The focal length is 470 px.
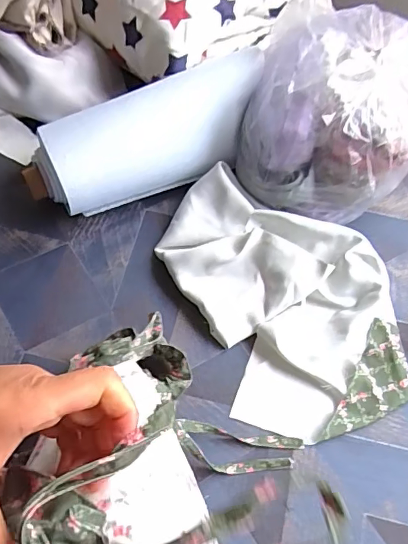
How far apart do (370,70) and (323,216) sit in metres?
0.181

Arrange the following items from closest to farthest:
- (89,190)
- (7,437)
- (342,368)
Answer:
(7,437) → (342,368) → (89,190)

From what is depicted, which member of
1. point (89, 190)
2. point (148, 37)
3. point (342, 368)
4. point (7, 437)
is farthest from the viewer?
point (148, 37)

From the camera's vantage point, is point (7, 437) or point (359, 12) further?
point (359, 12)

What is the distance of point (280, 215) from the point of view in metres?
0.669

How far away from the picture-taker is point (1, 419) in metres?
0.202

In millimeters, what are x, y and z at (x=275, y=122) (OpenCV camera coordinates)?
(92, -190, 653)

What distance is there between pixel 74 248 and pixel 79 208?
0.056m

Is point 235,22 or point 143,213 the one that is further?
point 235,22

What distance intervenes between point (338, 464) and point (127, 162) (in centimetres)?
47.0

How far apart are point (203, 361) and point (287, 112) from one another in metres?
0.336

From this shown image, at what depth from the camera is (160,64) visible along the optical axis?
0.727 m

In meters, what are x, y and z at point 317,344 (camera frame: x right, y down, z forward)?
(0.146, 0.095, 0.608)

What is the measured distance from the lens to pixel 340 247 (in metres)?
0.678

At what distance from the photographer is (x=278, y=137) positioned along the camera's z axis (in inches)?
25.01

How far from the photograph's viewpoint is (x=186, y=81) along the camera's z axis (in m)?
0.686

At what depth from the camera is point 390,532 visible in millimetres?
506

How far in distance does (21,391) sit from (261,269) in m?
0.448

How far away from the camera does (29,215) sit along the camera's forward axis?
69.4cm

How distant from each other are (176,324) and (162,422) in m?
0.390

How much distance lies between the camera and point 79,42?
0.795 metres

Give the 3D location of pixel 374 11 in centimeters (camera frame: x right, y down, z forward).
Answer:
(23.0, -34.7, 70.5)

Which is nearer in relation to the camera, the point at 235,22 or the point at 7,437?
the point at 7,437
